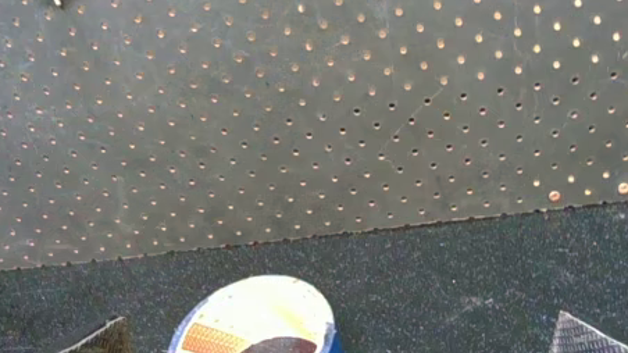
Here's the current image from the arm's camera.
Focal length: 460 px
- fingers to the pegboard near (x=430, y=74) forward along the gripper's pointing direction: 24.0 cm
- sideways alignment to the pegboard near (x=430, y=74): 5.6 cm right
